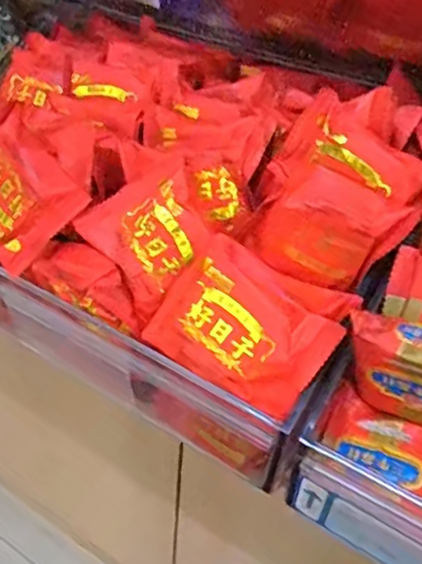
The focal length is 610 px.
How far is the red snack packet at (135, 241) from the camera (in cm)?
31.4
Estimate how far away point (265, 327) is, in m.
0.282
